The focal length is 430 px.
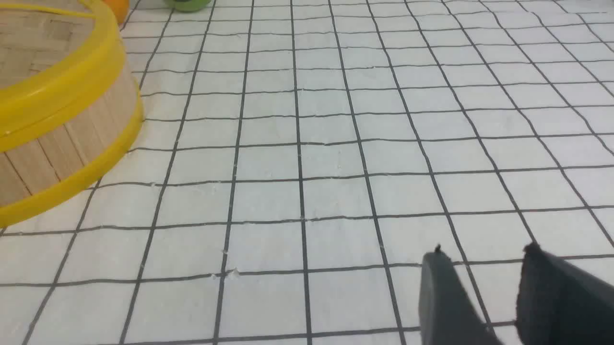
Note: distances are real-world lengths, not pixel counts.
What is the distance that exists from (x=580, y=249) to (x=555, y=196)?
0.148 feet

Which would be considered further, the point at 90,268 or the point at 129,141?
the point at 129,141

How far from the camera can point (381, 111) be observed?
1.254ft

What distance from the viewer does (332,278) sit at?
0.261 metres

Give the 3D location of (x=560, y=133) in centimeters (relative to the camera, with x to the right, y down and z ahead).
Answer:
(20.5, -3.4, 35.4)

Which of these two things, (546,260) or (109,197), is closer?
(546,260)

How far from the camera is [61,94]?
279 mm

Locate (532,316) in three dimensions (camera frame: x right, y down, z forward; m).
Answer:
(0.057, 0.036, 0.111)

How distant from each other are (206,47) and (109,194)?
225mm

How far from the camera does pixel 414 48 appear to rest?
1.520ft

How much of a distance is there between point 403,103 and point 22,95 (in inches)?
11.35

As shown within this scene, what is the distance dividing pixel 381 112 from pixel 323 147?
7.0 cm

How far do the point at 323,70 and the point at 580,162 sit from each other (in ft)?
0.781

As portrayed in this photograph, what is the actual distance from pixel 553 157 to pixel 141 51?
412 millimetres

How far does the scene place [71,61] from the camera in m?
0.290

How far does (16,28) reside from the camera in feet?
1.056

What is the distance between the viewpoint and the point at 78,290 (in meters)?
0.260

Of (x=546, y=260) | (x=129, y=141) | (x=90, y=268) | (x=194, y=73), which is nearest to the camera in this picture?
(x=546, y=260)

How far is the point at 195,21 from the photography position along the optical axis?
52.5 cm

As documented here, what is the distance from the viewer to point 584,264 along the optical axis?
263 millimetres

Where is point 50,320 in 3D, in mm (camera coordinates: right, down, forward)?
(-146, 82, 247)

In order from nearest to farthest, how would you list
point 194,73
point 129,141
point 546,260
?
point 546,260 < point 129,141 < point 194,73
